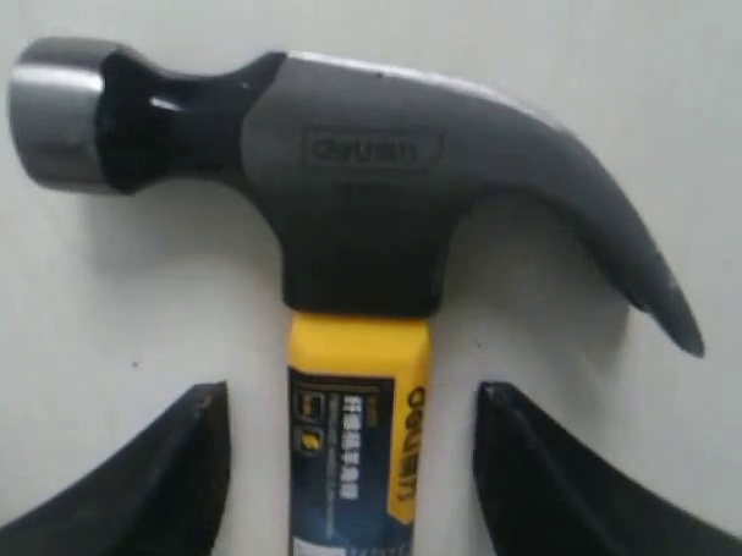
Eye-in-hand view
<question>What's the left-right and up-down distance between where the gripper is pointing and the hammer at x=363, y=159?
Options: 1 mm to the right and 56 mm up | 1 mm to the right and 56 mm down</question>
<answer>1 mm to the right and 56 mm up</answer>
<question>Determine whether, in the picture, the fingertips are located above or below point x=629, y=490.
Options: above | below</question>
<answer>above</answer>
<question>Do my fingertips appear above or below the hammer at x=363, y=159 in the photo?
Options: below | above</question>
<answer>below</answer>
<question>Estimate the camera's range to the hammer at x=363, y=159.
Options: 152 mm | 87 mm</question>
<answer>87 mm</answer>
